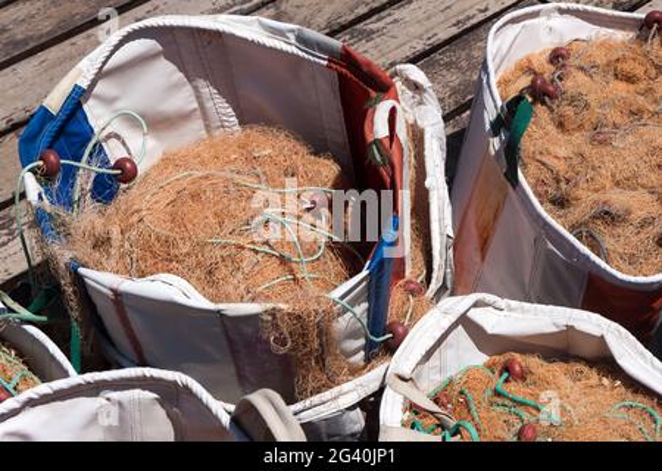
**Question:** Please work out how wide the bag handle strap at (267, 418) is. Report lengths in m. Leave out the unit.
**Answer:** 0.06

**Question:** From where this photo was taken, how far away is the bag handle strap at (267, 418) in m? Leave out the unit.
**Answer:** 1.85

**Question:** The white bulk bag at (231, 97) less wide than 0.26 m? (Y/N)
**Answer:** N.

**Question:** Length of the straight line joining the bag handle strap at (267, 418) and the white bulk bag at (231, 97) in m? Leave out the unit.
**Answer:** 0.79

